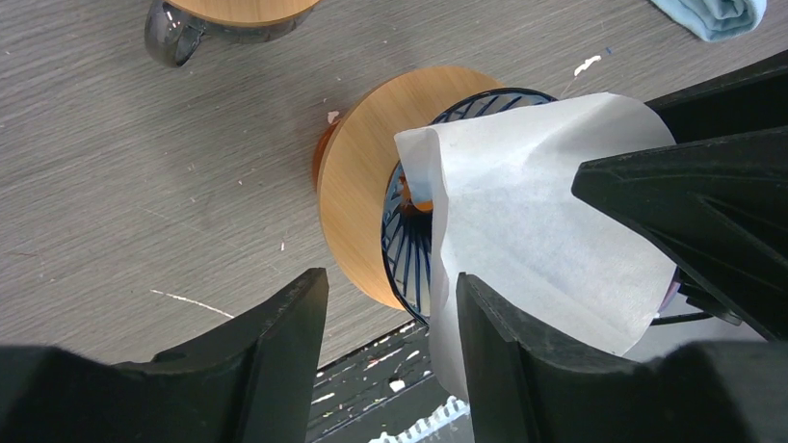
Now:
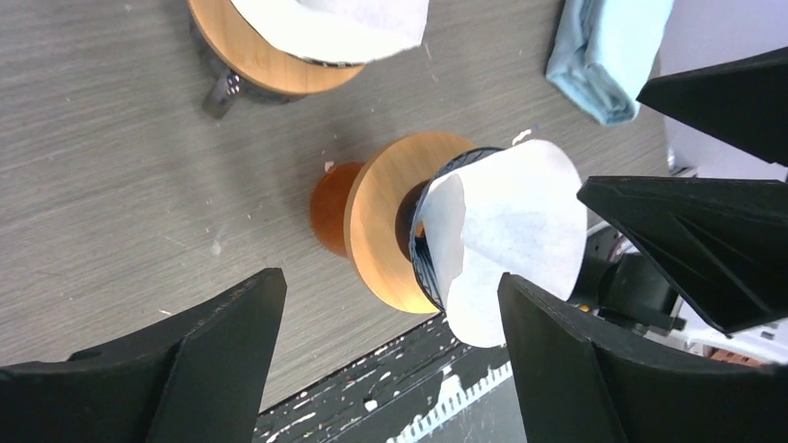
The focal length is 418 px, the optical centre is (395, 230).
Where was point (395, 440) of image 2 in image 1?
[426, 421]
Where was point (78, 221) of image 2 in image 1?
[46, 196]
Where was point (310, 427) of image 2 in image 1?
[330, 407]
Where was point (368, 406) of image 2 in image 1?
[394, 387]
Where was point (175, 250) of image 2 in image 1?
[159, 224]
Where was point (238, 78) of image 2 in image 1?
[178, 9]
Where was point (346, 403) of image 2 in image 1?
[368, 383]
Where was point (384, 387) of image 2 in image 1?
[413, 366]
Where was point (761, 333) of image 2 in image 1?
out of view
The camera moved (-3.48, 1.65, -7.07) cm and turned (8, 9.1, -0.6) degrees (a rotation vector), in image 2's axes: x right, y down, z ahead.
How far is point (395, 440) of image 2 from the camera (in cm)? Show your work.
In image 1: (426, 421)
Lens distortion: small
Without the rotation = (426, 421) rotated by (-8, -9.1, 0.6) degrees = (357, 497)
Shift in y = 497 - 440 = 57 px
Pixels from centre = 497 - 230 = 267 px
Depth = (focal length * move down - pixels from centre * move ahead) / shift = (418 * 1.65 - 267 * (-7.07)) / 57 = (689.7 - (-1887.69)) / 57 = 2577.39 / 57 = 45.2 cm
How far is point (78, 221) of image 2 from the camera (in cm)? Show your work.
In image 1: (46, 196)
Lens distortion: small
Without the rotation = (46, 196) rotated by (-8, -9.1, 0.6) degrees = (-84, 249)
Shift in x = -84 - 78 = -162 px
Pixels from centre = -84 - 395 = -479 px
Depth = (focal length * move right - pixels from centre * move ahead) / shift = (418 * (-3.48) - (-479) * (-7.07)) / (-162) = (-1454.64 - 3386.53) / (-162) = -4841.17 / (-162) = 29.9 cm
